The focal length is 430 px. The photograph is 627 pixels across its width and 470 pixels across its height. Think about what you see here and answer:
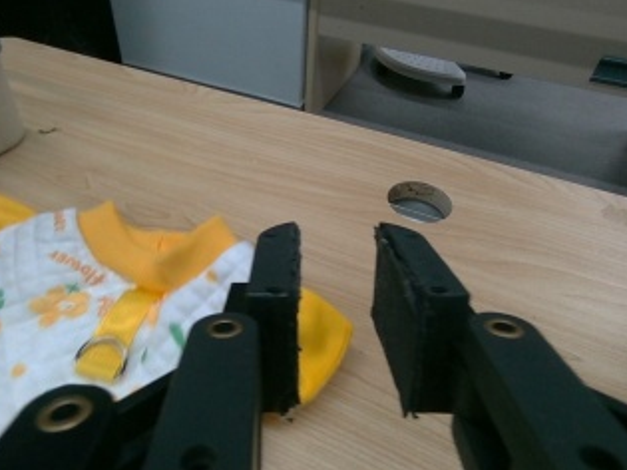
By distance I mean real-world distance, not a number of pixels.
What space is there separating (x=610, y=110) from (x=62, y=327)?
2022mm

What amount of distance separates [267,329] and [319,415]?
152 millimetres

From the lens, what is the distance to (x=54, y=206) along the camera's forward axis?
30.6 cm

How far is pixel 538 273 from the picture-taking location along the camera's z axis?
0.946ft

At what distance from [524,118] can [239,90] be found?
1037 millimetres

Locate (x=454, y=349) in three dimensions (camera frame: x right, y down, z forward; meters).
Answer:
(0.024, 0.019, 0.074)

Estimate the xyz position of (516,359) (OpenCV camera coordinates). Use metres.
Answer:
(0.028, 0.017, 0.061)

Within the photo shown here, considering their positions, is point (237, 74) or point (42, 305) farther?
point (237, 74)

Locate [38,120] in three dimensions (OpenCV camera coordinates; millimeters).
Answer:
(-255, -106, 389)

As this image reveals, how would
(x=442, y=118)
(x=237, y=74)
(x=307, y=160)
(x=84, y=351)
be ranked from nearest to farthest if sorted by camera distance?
(x=84, y=351) < (x=307, y=160) < (x=237, y=74) < (x=442, y=118)

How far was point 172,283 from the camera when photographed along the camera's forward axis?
232mm

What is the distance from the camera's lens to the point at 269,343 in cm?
7.7

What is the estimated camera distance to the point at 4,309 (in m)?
0.22

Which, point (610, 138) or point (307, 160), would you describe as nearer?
point (307, 160)

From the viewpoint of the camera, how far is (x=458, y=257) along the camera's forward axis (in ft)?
0.97

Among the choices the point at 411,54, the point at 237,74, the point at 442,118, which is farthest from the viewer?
the point at 411,54

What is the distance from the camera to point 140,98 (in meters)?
0.43

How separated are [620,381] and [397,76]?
1747mm

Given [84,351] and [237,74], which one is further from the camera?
[237,74]

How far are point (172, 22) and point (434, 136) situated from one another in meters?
0.94

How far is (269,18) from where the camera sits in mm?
1290

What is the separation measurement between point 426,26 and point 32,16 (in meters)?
1.10

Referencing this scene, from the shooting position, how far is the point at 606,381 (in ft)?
0.77
